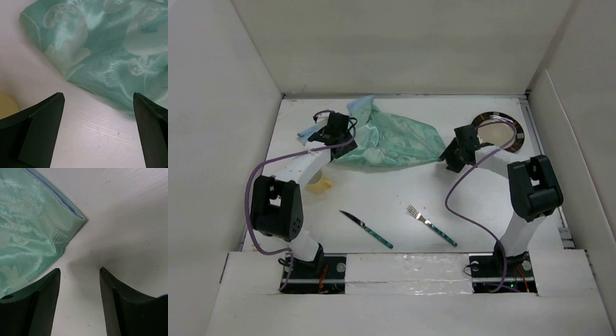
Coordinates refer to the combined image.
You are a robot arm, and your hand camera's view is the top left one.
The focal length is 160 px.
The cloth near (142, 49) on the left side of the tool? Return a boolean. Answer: false
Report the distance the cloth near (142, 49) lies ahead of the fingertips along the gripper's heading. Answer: 0.088 metres ahead.
